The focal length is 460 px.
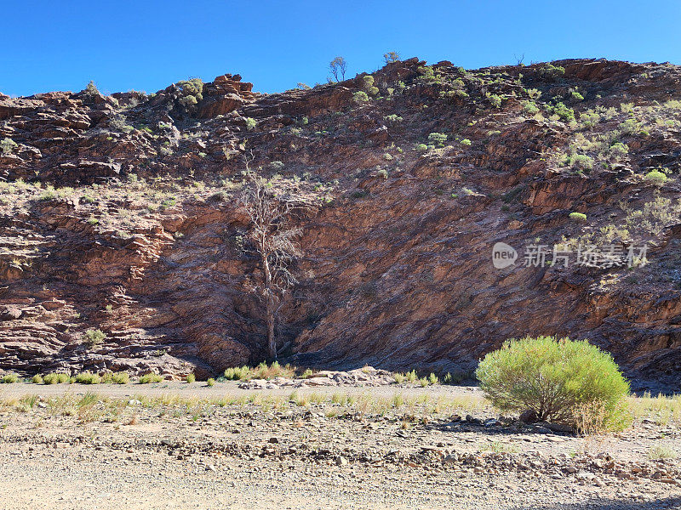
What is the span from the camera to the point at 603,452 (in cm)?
661

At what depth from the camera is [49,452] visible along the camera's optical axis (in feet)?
24.3

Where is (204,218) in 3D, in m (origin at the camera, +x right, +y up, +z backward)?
(-7.51, 2.05, -25.39)

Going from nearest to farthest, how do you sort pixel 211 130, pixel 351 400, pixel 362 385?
pixel 351 400 < pixel 362 385 < pixel 211 130

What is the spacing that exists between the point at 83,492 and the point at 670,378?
585 inches

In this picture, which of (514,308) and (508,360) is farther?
(514,308)

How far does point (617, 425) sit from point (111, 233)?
21.9 m

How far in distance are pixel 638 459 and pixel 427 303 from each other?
12862 millimetres

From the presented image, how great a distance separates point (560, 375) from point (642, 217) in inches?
542

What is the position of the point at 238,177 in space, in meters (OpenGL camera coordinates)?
(-6.59, 5.05, -29.73)

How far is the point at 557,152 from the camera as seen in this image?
79.9 feet

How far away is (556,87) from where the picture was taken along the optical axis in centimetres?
3206

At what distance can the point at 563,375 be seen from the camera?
8.24m

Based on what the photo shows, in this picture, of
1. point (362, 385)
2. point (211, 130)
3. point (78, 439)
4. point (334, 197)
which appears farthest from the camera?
point (211, 130)

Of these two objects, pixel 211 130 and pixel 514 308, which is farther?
pixel 211 130

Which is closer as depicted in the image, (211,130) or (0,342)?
(0,342)

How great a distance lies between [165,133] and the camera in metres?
33.0

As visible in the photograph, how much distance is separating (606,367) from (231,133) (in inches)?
1182

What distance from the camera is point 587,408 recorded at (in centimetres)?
794

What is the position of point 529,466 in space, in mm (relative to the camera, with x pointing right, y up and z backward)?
(2495, -2800, -6074)

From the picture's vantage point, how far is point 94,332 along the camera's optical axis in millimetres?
18938

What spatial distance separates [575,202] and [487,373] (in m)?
14.3

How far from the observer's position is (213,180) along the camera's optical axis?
1164 inches
